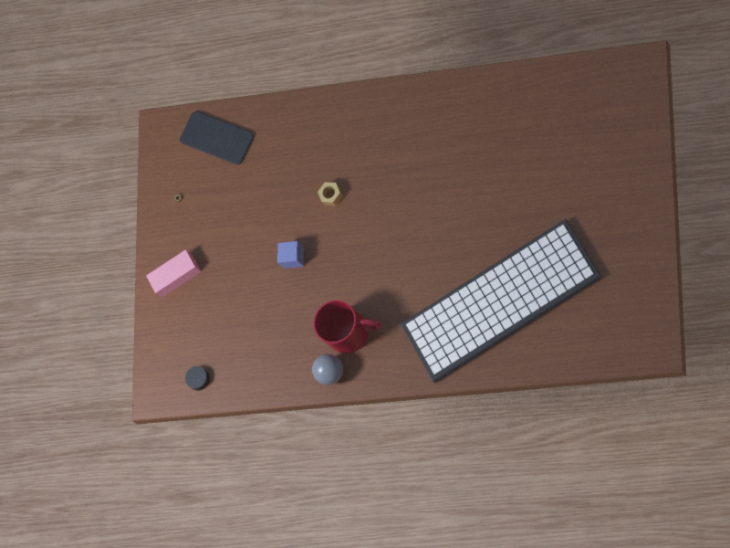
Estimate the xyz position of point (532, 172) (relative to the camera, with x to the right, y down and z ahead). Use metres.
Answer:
(0.308, -0.187, 4.286)

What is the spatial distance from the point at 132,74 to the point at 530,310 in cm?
183.1

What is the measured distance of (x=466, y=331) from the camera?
4224mm

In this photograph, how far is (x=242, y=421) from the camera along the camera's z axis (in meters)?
5.356

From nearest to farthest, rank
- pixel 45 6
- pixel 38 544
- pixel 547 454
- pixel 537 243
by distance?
pixel 537 243 → pixel 547 454 → pixel 38 544 → pixel 45 6

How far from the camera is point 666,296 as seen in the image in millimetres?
4137

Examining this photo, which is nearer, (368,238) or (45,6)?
(368,238)

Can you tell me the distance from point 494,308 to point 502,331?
0.046 m

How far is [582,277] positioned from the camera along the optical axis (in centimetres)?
417.9

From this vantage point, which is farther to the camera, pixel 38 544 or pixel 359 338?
pixel 38 544

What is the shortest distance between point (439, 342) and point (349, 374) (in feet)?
0.602

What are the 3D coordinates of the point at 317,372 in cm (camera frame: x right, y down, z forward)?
(-8.7, 17.9, 425.4)

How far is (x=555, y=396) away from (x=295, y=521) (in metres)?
0.653

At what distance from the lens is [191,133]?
4527mm

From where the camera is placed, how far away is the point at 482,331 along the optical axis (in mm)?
4214

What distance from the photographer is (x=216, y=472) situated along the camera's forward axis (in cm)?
534.1

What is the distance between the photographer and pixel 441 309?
4249 mm
